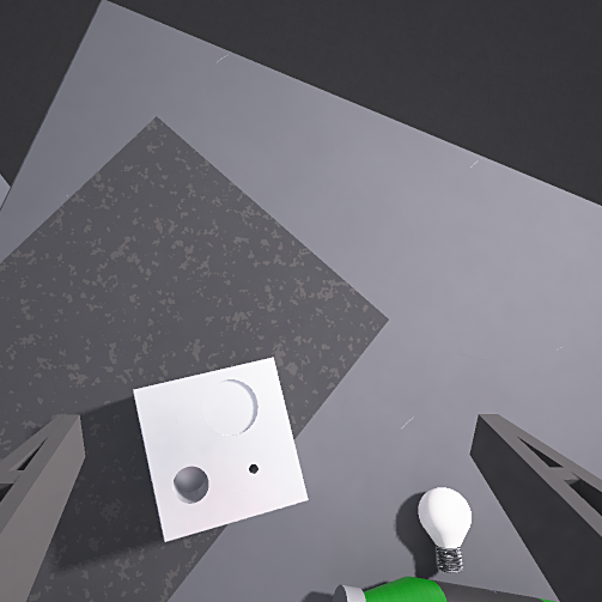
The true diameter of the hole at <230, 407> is 3 centimetres.
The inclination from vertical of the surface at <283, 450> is 90 deg.
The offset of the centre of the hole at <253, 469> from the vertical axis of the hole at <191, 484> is 4 centimetres.
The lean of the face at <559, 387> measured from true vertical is 90 deg.
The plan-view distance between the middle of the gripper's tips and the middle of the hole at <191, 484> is 4 centimetres.
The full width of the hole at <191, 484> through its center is 2 centimetres.
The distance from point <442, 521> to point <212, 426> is 18 centimetres.
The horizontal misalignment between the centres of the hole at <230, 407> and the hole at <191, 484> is 5 centimetres.
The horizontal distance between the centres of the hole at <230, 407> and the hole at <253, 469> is 4 centimetres.
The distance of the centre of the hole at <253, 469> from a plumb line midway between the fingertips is 4 centimetres.
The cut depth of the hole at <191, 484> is 4 centimetres.
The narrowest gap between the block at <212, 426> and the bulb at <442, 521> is 10 centimetres.
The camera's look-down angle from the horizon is 72 deg.
